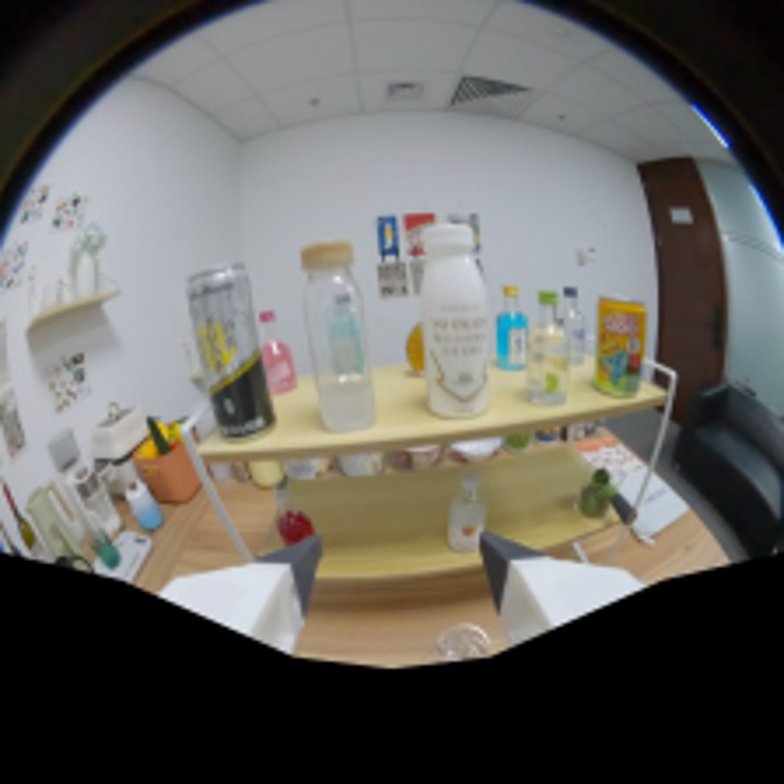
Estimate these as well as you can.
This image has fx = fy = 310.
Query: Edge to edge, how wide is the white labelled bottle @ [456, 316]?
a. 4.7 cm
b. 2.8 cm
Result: a.
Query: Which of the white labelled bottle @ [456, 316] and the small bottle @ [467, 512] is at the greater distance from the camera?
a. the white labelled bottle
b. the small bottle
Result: b.
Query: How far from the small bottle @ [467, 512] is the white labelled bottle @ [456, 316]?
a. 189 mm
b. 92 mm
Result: a.
